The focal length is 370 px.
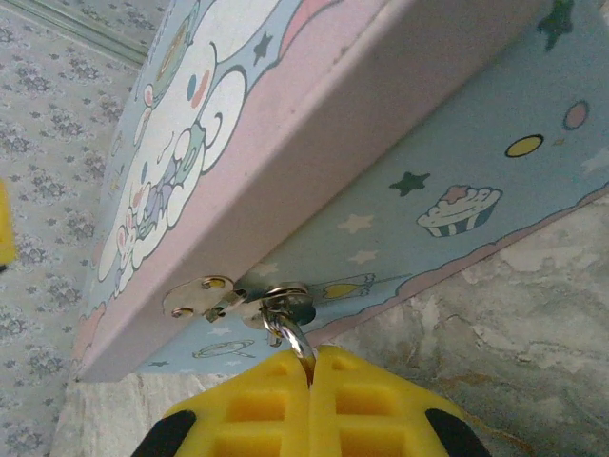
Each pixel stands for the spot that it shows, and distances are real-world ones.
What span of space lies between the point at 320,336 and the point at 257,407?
61 mm

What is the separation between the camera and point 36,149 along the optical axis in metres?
0.630

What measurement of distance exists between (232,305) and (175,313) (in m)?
0.014

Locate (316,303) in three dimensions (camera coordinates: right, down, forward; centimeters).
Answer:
(0.3, 2.1, 10.5)

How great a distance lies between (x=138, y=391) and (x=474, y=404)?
0.941ft

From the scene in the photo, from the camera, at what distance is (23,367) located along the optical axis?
589 mm

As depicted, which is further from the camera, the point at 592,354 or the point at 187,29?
the point at 187,29

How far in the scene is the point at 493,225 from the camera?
83mm

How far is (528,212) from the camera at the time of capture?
8.2cm

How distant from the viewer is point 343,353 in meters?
0.087

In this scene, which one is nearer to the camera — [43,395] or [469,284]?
[469,284]

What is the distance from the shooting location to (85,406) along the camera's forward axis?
440 millimetres

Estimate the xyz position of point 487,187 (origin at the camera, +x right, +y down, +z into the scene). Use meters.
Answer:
(0.034, -0.008, 0.070)

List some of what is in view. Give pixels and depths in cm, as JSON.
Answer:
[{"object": "key", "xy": [297, 343], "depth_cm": 8.6}]

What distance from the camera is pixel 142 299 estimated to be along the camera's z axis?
0.276 feet

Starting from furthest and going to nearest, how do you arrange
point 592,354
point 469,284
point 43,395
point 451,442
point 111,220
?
point 43,395 → point 111,220 → point 469,284 → point 592,354 → point 451,442

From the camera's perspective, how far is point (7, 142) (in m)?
0.606

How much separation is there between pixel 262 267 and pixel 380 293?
0.138ft
